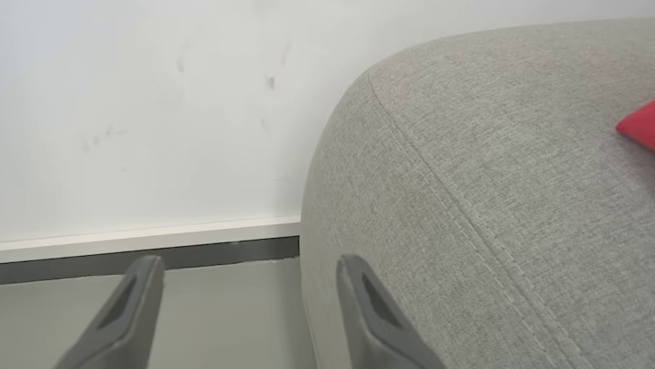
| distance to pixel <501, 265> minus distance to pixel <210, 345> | -0.312 m |
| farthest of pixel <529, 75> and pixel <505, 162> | pixel <529, 75> |
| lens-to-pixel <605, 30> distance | 0.300 m |
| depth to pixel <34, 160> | 0.453 m |
